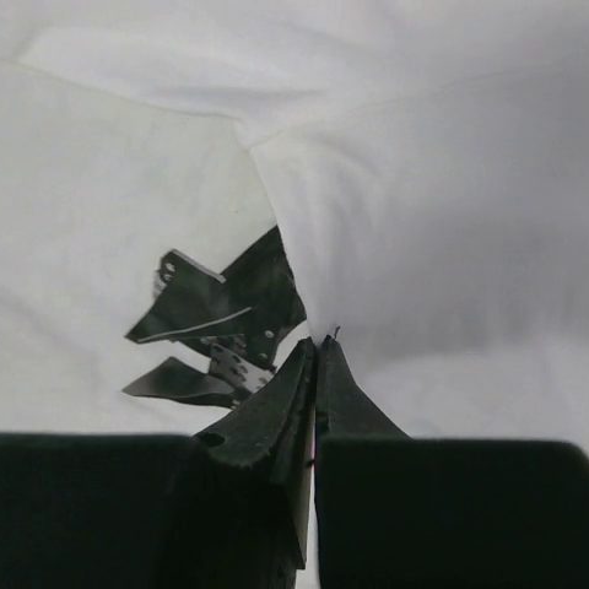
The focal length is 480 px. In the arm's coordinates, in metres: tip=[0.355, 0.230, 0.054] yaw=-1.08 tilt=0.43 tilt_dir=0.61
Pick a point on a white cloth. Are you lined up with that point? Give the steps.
White cloth: at (488, 172)
Going straight down, the gripper lands at: (327, 305)
Offset right in the picture: about 0.055 m
Offset up in the picture: about 0.048 m
Picture right, in the arm's axes = (cos(yaw), sin(yaw)) = (cos(-1.08), sin(-1.08)) = (0.471, -0.882)
Picture up, in the arm's axes = (-sin(yaw), cos(yaw)) = (0.882, 0.471)
Move = offset right * picture right + offset up * picture up = 0.055 * (0.471, -0.882) + 0.048 * (0.882, 0.471) = (0.068, -0.026) m
Target = tip + move = (0.355, 0.230) + (0.068, -0.026) = (0.423, 0.204) m
Distance to move = sqrt(0.068^2 + (-0.026)^2) = 0.073 m
Lined up (within 0.02 m)? 0.073 >= 0.02, so no
